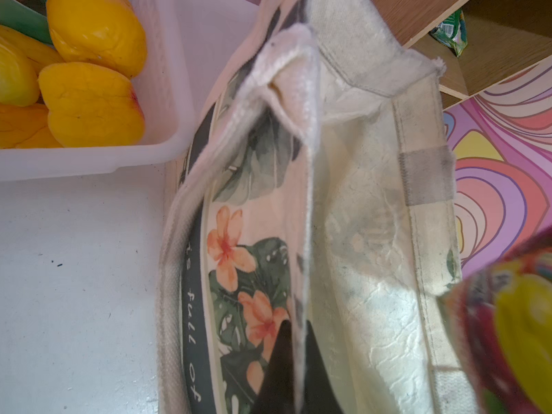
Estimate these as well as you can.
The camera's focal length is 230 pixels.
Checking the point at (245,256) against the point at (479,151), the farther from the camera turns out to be the point at (479,151).
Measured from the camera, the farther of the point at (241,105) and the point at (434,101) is the point at (434,101).
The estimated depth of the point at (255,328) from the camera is 104 millimetres.
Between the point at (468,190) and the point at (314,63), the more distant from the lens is the point at (468,190).
